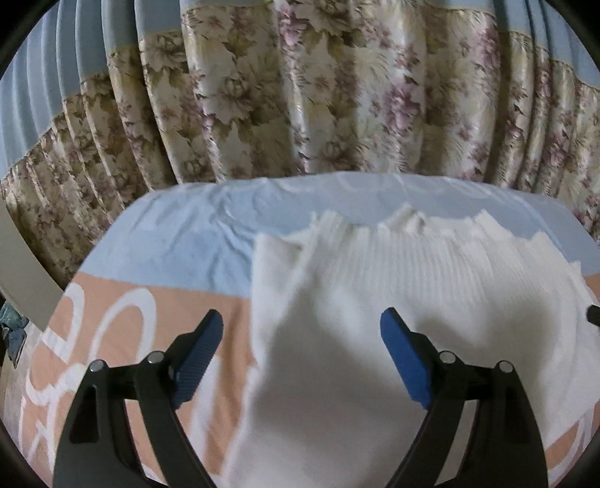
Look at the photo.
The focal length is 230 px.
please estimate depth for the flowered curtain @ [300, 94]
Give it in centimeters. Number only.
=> 42.8
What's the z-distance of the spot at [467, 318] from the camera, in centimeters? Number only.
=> 15.7
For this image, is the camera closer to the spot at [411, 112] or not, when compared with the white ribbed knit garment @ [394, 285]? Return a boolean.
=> false
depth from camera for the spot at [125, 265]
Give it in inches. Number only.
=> 10.2
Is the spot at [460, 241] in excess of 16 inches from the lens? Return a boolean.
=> false
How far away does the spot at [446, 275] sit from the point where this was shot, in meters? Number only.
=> 0.196
